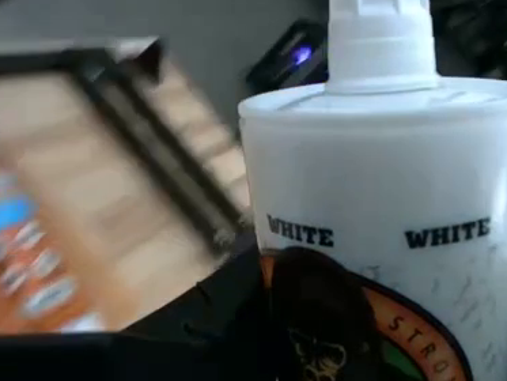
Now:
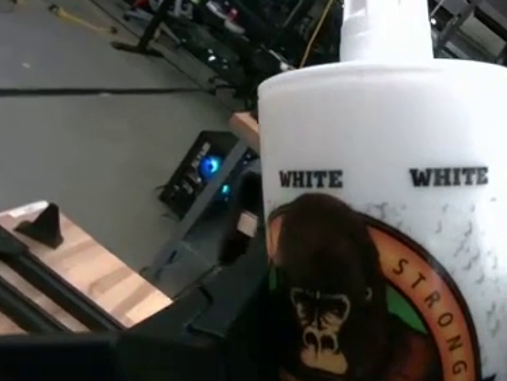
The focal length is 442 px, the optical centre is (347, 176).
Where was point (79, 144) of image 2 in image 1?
[181, 11]
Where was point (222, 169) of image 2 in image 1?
[308, 63]
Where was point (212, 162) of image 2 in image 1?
[301, 54]
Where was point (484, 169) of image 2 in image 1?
moved
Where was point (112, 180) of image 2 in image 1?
[206, 52]
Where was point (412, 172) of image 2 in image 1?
moved
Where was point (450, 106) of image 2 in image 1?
moved
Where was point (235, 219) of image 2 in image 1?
moved
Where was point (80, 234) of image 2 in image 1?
[178, 79]
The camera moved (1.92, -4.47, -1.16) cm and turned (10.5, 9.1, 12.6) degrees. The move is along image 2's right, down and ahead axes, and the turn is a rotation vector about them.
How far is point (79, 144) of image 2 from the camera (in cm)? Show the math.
Match in image 1: (181, 11)
Lens distortion: small
Corrected for the turn = (181, 11) rotated by (-10.5, -9.1, -12.6) degrees = (80, 137)
Disparity in y = 137 − 144 = -7 px, too small to triangulate
Depth ≈ 250.6 cm
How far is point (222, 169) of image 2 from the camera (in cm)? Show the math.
Match in image 1: (308, 63)
Lens distortion: small
Corrected for the turn = (308, 63) rotated by (-10.5, -9.1, -12.6) degrees = (223, 163)
Disparity in y = 163 − 169 = -6 px, too small to triangulate
Depth ≈ 192.1 cm
